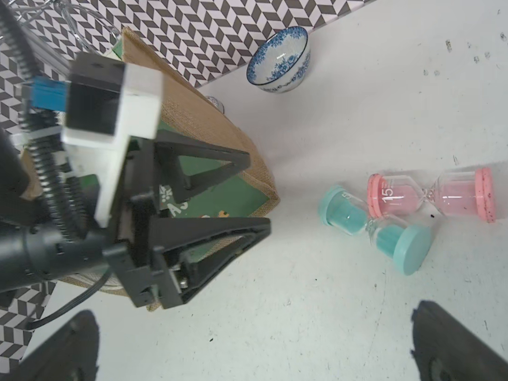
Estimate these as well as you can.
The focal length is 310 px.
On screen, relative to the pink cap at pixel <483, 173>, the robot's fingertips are lower.
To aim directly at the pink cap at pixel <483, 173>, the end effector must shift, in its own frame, down.
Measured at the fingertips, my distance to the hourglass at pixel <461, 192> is 262 millimetres.
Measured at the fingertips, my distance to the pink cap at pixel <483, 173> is 264 millimetres.
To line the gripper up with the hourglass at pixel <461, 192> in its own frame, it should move 194 millimetres right and 64 millimetres down.
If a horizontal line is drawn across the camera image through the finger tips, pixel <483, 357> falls below it.
